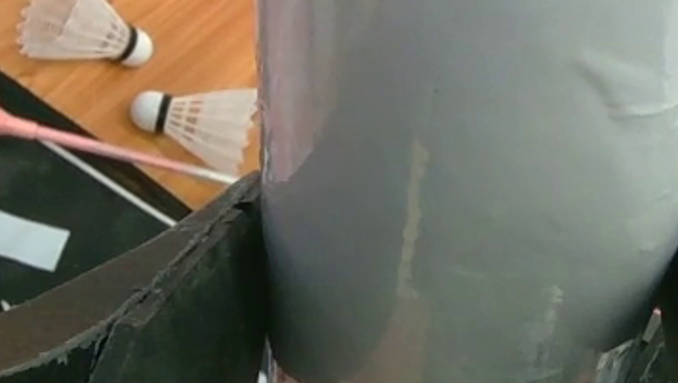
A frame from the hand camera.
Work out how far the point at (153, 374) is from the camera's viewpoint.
96 millimeters

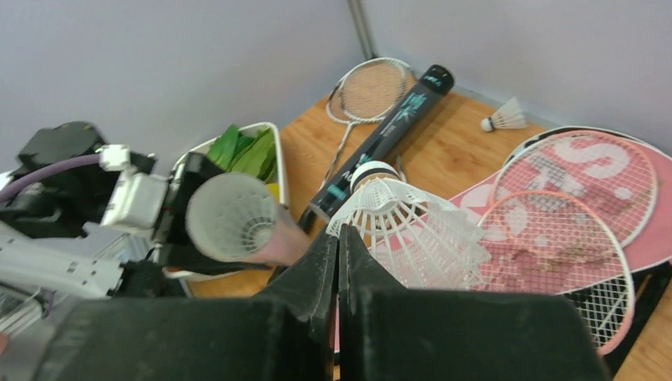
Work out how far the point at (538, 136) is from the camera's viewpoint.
642 millimeters

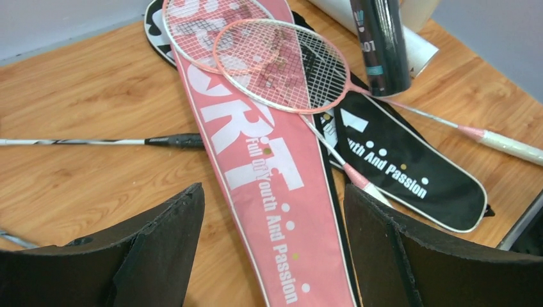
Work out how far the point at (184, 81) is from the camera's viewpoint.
447 millimeters

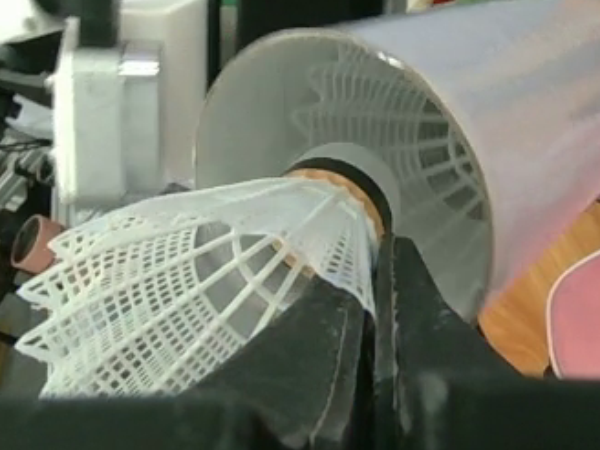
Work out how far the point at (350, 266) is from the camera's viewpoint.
124 millimeters

